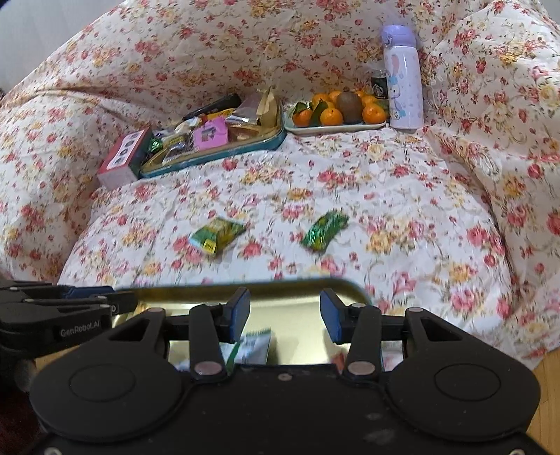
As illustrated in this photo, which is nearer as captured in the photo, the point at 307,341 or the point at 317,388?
the point at 317,388

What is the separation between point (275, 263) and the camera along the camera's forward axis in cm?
28.8

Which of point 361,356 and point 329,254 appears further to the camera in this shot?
point 329,254

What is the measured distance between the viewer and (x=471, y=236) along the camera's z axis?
24.2 cm

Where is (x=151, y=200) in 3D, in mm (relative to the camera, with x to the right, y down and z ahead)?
(-245, -53, 430)

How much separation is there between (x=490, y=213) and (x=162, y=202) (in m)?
0.493

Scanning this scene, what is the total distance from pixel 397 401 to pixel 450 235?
267mm

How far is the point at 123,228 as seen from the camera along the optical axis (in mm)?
397

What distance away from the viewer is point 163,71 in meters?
0.444

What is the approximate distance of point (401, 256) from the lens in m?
0.257

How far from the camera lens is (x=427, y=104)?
1.319 feet

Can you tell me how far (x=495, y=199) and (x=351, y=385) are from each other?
30.0 centimetres

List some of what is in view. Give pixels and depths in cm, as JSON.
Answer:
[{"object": "gold metal tray", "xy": [287, 294], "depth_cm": 24.6}, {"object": "green-white packet", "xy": [254, 347], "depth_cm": 19.9}, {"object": "small can", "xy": [380, 84], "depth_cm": 42.6}, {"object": "purple bottle", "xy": [403, 77], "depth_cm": 35.5}]

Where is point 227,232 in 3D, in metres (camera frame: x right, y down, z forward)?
(-0.073, 0.003, 0.317)

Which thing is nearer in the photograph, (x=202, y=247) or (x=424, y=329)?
(x=424, y=329)

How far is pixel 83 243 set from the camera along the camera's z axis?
39.7 cm

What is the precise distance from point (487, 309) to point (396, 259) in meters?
0.116

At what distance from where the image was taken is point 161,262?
0.325 meters
